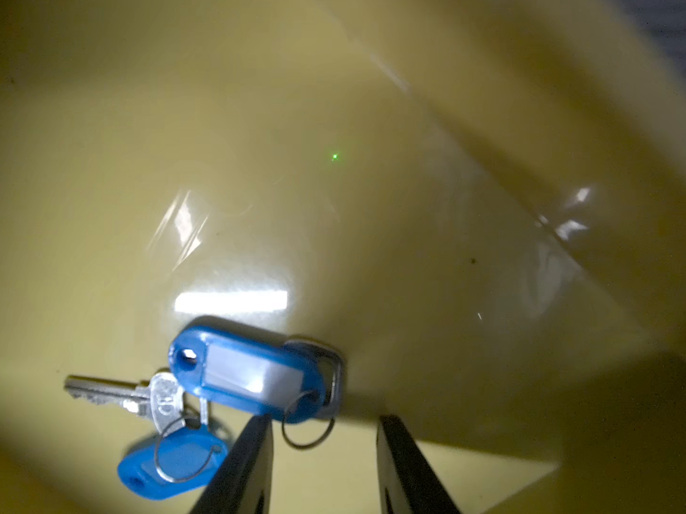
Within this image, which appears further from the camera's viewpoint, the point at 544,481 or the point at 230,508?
the point at 544,481

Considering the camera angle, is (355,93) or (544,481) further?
(544,481)

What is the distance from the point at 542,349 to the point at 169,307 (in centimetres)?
10.6

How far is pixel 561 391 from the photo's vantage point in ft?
0.291

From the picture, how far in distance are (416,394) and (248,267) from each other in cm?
6.0

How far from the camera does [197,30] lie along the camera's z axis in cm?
7.2

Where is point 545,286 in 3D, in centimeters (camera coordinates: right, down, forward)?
(5.0, 0.7, 8.1)

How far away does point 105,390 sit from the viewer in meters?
0.110

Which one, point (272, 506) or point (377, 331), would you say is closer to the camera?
point (377, 331)

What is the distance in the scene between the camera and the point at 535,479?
9.9 centimetres

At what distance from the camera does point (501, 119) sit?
7.1 cm

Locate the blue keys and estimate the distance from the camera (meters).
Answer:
[247, 373], 0.096 meters

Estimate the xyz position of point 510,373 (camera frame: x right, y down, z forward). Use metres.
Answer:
(0.045, 0.030, 0.089)

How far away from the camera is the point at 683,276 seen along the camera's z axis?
76mm

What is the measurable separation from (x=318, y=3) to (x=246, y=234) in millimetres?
54

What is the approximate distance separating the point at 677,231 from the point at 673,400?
4.2 centimetres

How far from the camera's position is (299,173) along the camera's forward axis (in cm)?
7.9

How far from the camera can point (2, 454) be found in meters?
0.126
